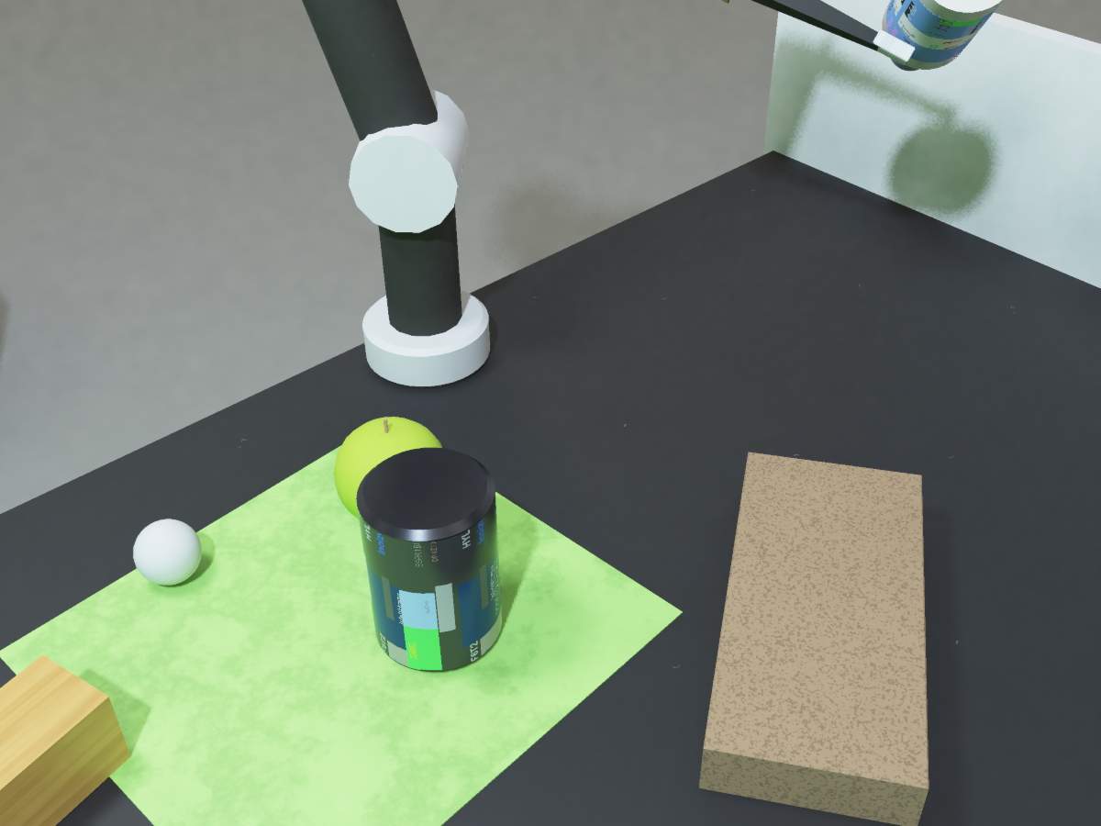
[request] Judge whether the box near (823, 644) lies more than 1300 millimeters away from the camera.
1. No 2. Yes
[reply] 1.
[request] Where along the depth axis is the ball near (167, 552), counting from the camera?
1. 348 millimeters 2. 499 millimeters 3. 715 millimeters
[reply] 3.
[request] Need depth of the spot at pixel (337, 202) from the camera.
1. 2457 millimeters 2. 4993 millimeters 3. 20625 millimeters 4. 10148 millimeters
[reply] 1.
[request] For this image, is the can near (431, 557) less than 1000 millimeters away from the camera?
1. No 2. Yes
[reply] 2.
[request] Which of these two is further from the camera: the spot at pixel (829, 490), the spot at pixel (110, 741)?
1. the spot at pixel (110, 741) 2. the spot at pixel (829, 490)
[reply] 2.
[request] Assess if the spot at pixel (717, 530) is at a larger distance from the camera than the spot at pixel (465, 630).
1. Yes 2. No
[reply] 1.
